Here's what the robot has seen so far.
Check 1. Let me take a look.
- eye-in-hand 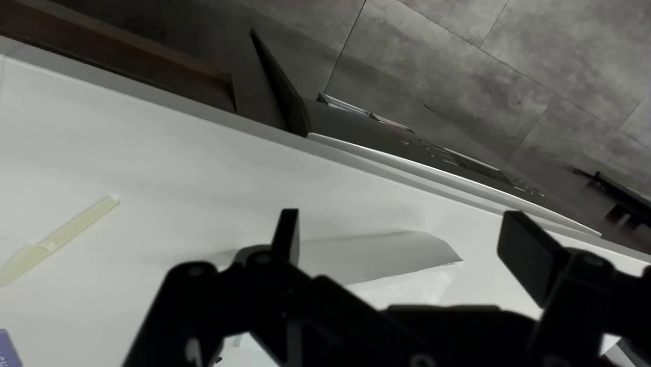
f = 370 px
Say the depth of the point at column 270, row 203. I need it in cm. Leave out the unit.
39

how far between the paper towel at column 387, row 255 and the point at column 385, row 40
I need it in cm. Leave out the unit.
96

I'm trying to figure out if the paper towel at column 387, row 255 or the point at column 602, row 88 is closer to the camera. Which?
paper towel at column 387, row 255

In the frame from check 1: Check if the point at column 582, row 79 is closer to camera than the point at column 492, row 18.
No.

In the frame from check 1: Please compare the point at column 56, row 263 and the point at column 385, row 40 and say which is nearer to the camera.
point at column 56, row 263

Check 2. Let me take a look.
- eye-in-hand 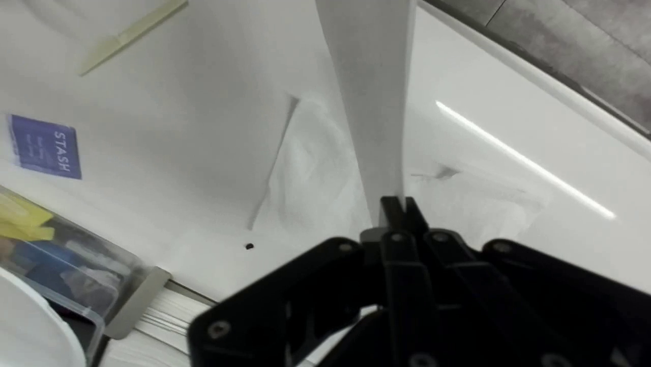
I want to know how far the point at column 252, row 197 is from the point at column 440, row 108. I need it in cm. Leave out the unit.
23

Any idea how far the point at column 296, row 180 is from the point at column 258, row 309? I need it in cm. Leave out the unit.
33

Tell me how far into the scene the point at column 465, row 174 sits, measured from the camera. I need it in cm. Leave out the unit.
39

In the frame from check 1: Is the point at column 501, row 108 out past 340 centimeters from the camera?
No.

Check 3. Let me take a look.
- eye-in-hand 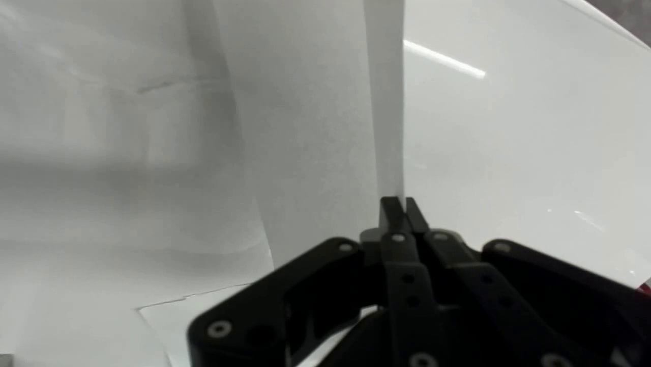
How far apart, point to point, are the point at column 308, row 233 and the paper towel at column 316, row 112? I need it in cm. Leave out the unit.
12

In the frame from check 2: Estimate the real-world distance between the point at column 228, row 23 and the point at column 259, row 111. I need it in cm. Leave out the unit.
9

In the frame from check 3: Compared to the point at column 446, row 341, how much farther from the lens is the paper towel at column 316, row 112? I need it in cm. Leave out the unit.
19

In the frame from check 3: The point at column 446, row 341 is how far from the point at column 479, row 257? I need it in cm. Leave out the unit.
6

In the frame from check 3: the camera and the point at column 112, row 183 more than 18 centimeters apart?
Yes.

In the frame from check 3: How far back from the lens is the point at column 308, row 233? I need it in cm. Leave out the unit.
34

